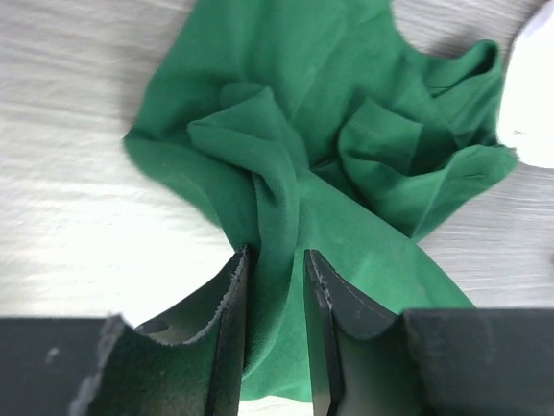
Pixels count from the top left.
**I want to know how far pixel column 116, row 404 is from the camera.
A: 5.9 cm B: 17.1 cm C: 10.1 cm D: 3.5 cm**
D

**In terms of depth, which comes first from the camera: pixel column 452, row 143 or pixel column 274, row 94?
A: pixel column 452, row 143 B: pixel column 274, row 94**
B

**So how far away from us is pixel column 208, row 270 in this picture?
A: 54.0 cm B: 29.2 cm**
B

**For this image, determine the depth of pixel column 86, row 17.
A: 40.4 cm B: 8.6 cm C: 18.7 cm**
C

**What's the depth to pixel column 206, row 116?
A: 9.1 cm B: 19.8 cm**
B

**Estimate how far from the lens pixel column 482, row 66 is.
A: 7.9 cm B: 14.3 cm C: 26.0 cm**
C

